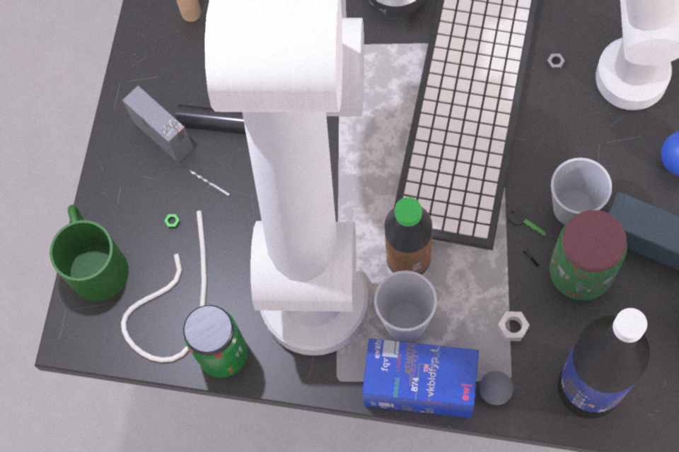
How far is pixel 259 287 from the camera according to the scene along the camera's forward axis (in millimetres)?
1368

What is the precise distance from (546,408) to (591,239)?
21.6cm

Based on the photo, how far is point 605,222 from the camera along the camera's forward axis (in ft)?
4.731

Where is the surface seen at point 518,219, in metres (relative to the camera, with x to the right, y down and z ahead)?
(0.223, -0.008, 1.575)

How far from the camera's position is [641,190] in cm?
158.3

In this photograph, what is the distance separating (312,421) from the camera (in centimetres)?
246.0

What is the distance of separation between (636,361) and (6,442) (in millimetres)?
1545

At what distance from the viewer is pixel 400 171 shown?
1.606 meters

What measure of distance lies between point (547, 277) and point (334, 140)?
0.322 m

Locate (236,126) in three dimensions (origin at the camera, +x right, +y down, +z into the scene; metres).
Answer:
(-0.131, -0.127, 1.618)

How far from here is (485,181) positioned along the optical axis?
1578 mm

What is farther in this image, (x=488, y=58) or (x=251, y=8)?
(x=488, y=58)

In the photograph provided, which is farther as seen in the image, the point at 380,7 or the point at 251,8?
the point at 380,7

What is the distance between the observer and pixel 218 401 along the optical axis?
248.2 centimetres

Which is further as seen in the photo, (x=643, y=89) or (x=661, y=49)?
(x=643, y=89)

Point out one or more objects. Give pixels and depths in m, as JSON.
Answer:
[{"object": "nut", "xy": [170, 217], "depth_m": 1.600}, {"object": "box", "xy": [158, 123], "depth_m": 1.569}]

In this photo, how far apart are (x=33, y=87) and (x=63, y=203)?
11.09 inches

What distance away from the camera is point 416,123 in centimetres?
161.2
